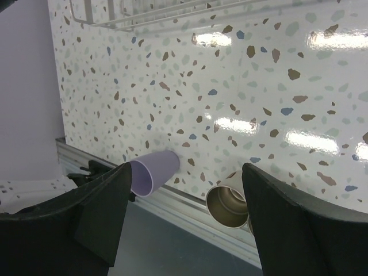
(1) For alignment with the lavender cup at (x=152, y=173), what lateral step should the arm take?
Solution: 6.6 centimeters left
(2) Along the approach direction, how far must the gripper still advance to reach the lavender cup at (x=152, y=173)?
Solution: 14.4 centimeters
